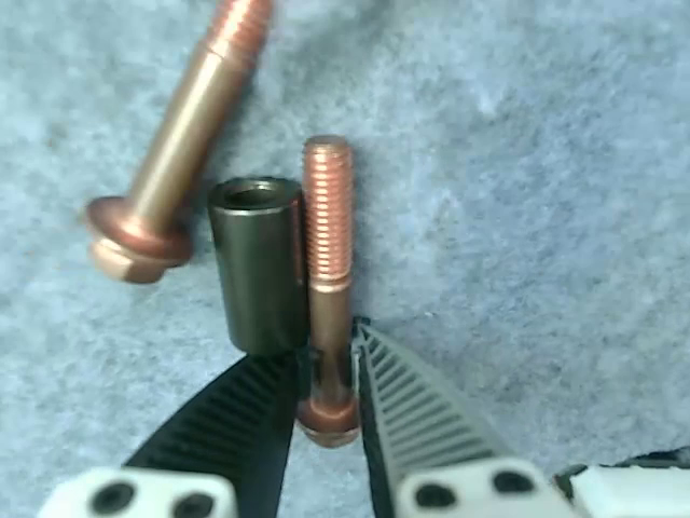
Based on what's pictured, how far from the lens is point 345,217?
9.2 cm

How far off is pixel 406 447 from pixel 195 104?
0.07 metres

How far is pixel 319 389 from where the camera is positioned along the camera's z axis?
0.12 meters

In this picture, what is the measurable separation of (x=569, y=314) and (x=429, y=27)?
0.265ft

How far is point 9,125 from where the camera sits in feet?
0.29

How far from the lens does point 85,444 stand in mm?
141

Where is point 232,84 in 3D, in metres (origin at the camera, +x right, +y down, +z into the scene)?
(-0.019, -0.029, 0.082)

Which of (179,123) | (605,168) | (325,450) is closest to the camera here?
(179,123)

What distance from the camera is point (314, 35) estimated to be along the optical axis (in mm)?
85

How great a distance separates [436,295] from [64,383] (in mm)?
99

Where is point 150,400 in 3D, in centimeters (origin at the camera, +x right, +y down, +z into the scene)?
(-5.3, 3.9, 13.3)

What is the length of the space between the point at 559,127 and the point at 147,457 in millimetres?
98

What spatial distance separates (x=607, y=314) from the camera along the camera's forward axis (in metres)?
0.13

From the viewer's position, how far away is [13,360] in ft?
0.40

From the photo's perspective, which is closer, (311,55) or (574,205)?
(311,55)

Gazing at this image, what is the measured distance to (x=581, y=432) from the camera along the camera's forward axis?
0.503 ft

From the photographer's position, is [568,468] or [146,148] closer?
[146,148]

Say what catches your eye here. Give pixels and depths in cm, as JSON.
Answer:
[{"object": "side sleeve", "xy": [257, 264], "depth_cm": 9.0}, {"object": "held bolt", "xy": [326, 248], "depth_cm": 9.4}]
